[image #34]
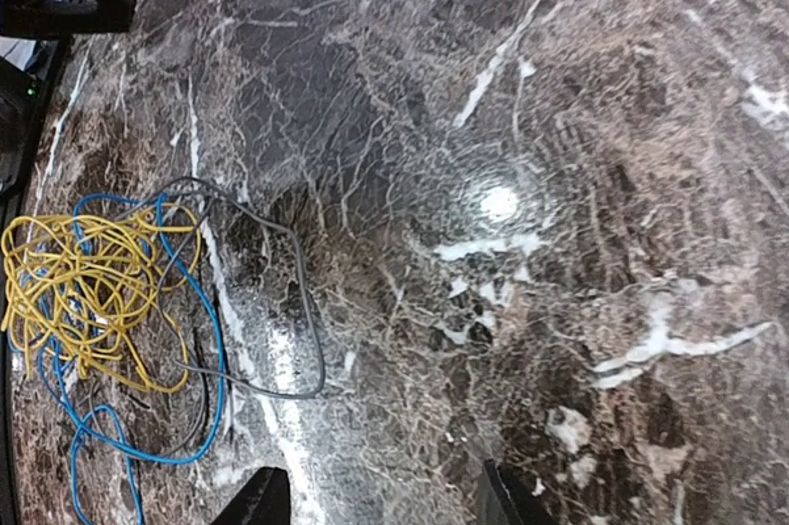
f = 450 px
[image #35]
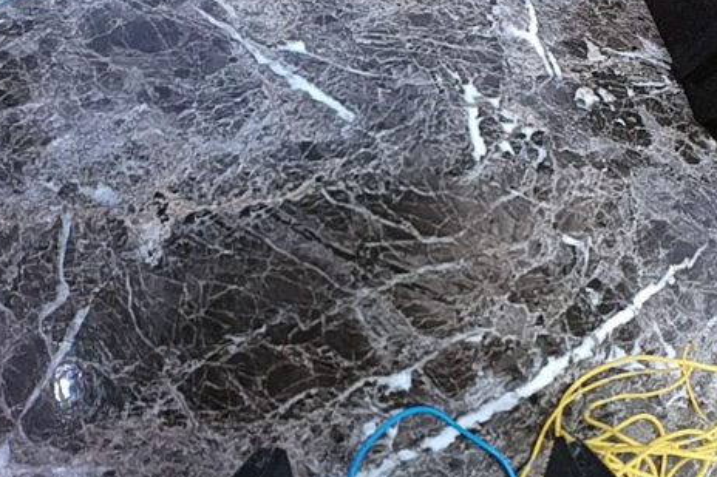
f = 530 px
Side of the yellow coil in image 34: left.
